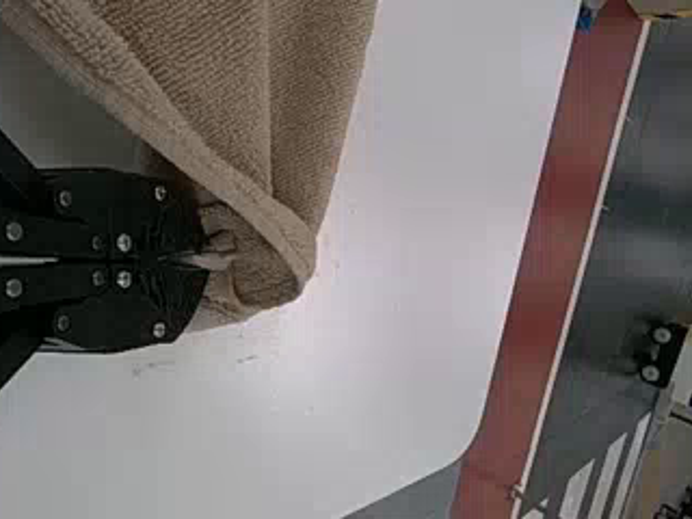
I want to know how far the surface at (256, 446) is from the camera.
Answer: approximately 10.6 inches
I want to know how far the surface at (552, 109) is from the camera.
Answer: approximately 15.8 inches
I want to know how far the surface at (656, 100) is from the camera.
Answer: approximately 113.7 inches
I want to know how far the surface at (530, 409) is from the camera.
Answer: approximately 107.7 inches
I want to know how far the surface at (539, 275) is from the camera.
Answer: approximately 92.1 inches
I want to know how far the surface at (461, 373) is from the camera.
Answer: approximately 15.8 inches
